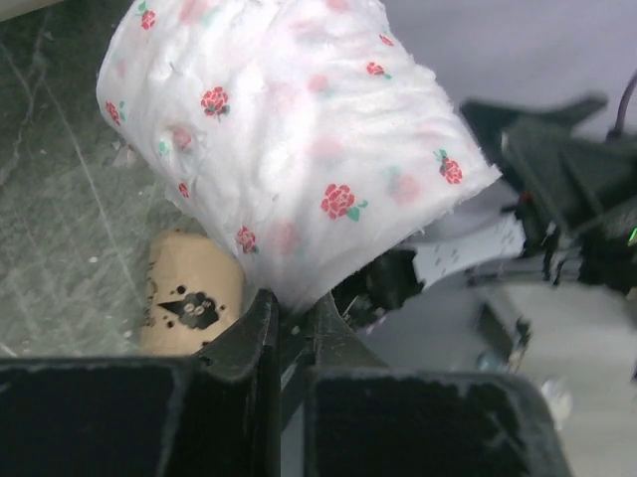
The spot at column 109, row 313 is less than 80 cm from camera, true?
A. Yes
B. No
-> A. Yes
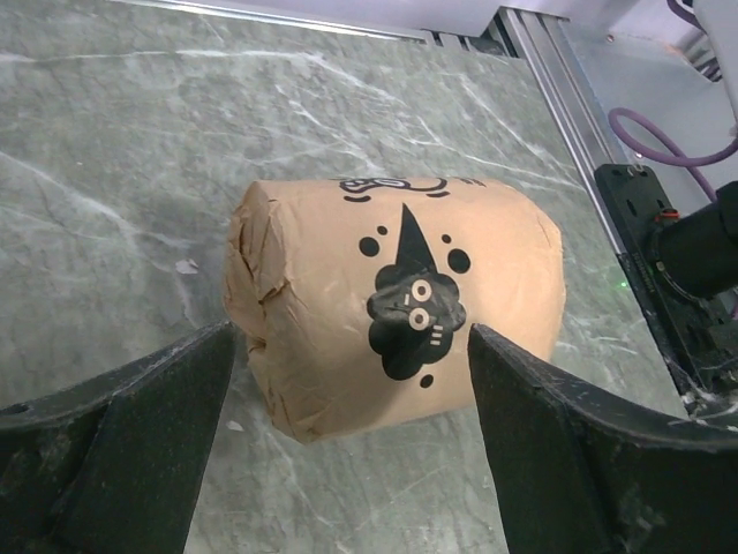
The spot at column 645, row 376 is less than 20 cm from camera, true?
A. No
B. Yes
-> A. No
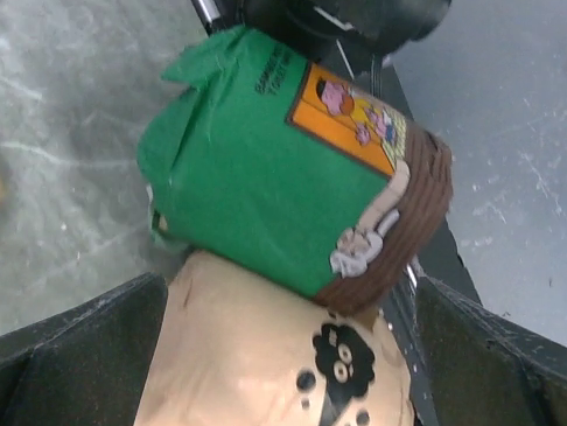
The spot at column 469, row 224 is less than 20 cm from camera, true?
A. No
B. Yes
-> A. No
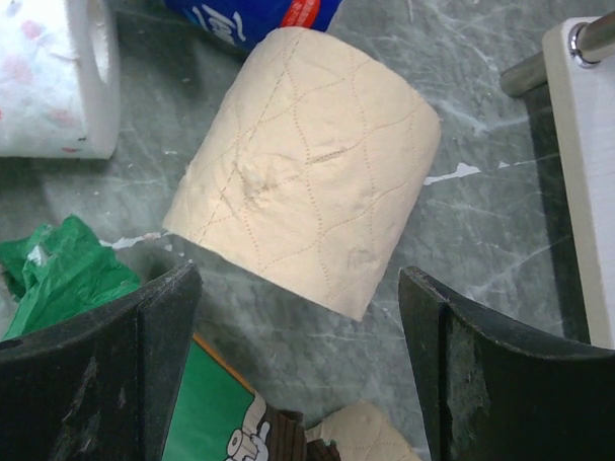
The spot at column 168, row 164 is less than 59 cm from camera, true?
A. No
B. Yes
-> B. Yes
